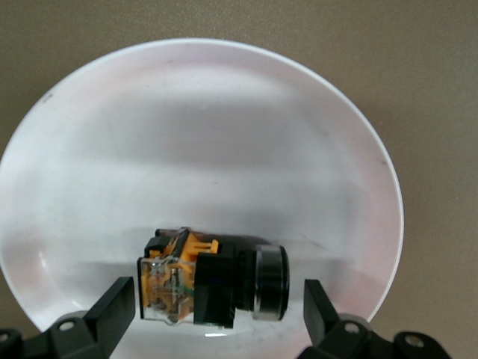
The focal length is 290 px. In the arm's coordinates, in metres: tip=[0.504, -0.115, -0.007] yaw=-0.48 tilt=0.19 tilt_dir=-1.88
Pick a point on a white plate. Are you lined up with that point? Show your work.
White plate: pixel (214, 136)
Spot straight below the gripper: (221, 286)
Offset right in the image ≈ 0.000 m
Offset up in the image ≈ 0.087 m
Image right, in the arm's axes = (cos(yaw), sin(yaw)) = (cos(-0.48), sin(-0.48)) = (0.887, -0.462)
Image up, in the arm's axes = (-sin(yaw), cos(yaw)) = (0.462, 0.887)
Move = offset right × image right + offset up × image up = 0.000 × (0.887, -0.462) + 0.087 × (0.462, 0.887) = (0.040, 0.077) m
Goal = tip + move = (0.504, -0.115) + (0.040, 0.077) = (0.544, -0.038) m
Length of the move = √(0.040² + 0.077²) = 0.087 m
Lined up (within 0.02 m)? 0.087 ≥ 0.02, so no
